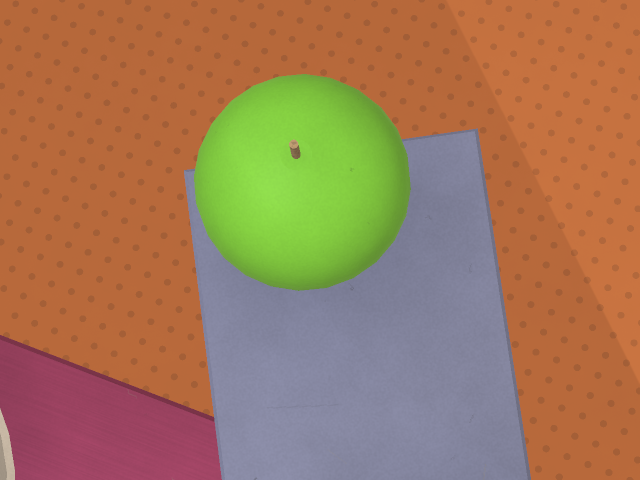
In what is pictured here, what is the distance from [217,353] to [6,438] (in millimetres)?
228

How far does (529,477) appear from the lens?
0.786 meters

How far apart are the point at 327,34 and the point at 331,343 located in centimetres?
123.7

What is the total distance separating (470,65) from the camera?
2.009 meters

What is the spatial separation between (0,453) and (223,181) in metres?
0.281

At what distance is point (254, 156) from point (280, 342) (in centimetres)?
6.8

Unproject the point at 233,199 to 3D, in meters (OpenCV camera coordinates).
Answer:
(-0.024, -0.011, 0.758)

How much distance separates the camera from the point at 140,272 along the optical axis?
1984 mm

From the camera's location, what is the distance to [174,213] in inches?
78.49

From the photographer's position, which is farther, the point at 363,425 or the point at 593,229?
the point at 593,229

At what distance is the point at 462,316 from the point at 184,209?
1.205 m

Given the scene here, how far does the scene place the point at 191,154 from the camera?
2.004 m

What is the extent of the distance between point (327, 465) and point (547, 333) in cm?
117.8

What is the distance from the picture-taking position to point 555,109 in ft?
6.552

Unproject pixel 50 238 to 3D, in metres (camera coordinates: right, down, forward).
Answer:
(-0.195, -0.001, 1.994)

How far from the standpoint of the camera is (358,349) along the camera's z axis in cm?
79.7

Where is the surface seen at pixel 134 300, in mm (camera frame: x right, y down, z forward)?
(-133, 43, 1979)

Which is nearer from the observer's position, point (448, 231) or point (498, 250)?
point (448, 231)

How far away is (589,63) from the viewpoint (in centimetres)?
200.4

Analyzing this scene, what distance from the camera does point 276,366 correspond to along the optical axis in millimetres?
797
